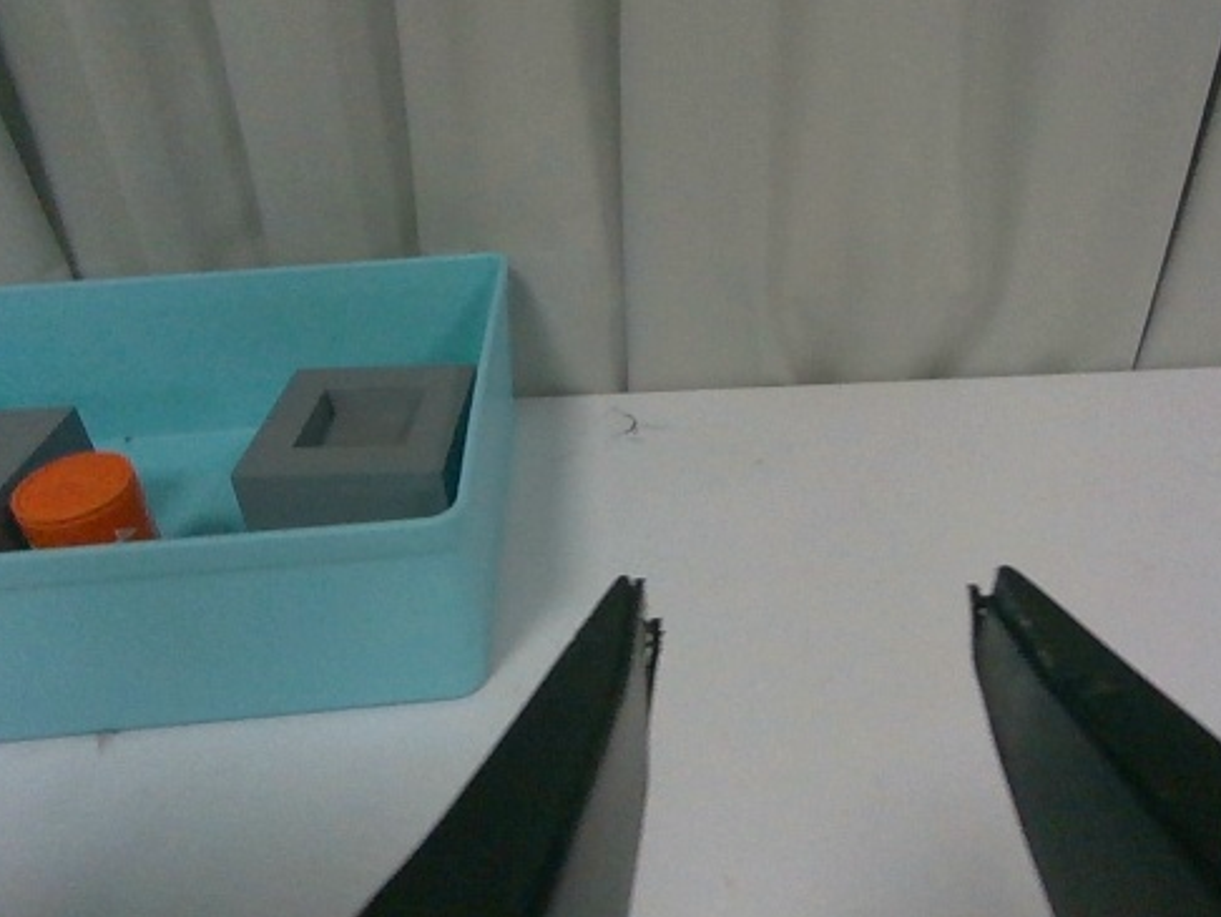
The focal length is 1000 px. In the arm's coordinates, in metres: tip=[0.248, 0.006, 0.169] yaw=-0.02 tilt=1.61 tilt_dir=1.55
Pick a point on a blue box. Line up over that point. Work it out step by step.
Blue box: at (214, 621)
Spot straight below the gripper: below the image
Offset right in the image ≈ -0.193 m
Offset up in the image ≈ 0.209 m
Image right, in the arm's axes = (cos(yaw), sin(yaw)) = (cos(-0.02), sin(-0.02)) = (1.000, -0.020)
Image up, in the arm's axes = (-sin(yaw), cos(yaw)) = (0.020, 1.000)
Move = offset right × image right + offset up × image up = -0.193 × (1.000, -0.020) + 0.209 × (0.020, 1.000) = (-0.189, 0.213) m
New position = tip + move = (0.248, 0.006) + (-0.189, 0.213) = (0.059, 0.219) m
Length of the move = √((-0.189)² + 0.213²) = 0.285 m
Already lined up (within 0.02 m)? 0.285 ≥ 0.02, so no
